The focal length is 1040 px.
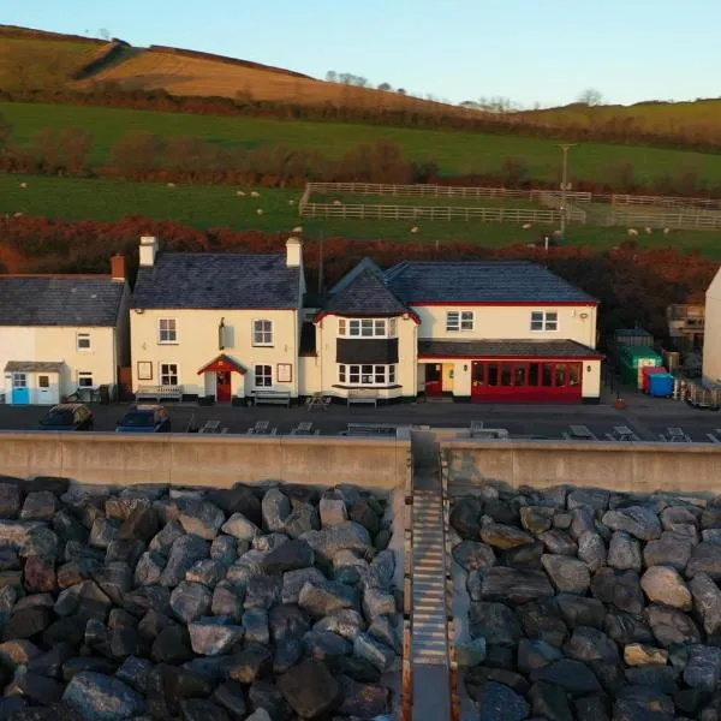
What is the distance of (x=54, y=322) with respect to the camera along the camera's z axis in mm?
36312

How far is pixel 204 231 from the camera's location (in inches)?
2304

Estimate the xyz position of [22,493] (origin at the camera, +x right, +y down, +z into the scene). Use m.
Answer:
(-8.37, 3.28, 25.64)

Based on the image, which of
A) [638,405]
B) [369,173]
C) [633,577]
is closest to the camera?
[633,577]

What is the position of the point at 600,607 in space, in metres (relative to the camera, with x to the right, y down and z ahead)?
(4.92, 5.07, 21.27)

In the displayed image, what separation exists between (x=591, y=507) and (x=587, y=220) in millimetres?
45987

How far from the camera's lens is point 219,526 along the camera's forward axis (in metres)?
24.2

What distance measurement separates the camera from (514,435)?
1220 inches

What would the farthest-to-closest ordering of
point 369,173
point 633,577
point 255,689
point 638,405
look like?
1. point 369,173
2. point 638,405
3. point 633,577
4. point 255,689

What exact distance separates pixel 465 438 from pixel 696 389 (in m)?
12.1

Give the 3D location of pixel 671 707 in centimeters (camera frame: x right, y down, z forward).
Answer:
(545, 608, 1819)

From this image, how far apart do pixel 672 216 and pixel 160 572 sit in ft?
183

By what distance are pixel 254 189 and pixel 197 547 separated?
5227 cm

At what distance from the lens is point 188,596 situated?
21.5 m

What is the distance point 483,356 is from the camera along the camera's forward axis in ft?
119

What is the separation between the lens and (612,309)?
1773 inches

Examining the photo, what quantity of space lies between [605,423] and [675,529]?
9.59 meters

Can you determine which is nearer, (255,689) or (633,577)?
(255,689)

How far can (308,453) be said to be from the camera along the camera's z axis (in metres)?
26.0

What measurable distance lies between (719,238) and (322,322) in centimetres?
3707

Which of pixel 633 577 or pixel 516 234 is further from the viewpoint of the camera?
pixel 516 234

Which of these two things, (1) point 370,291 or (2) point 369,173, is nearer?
(1) point 370,291

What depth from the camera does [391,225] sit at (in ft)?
211
